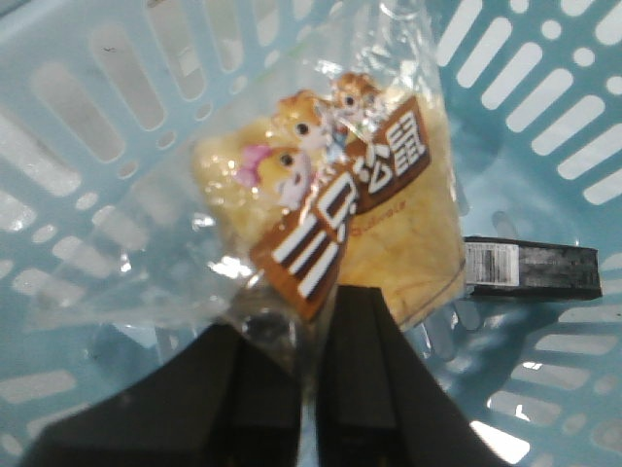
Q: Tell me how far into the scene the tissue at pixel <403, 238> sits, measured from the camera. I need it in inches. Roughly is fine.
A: 5 in
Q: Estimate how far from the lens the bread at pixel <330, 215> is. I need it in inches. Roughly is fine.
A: 4 in
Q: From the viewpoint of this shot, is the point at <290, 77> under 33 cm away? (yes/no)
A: yes
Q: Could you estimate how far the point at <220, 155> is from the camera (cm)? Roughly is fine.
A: 11 cm
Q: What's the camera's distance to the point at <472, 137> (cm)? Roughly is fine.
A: 29 cm
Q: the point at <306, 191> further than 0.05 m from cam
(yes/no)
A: yes
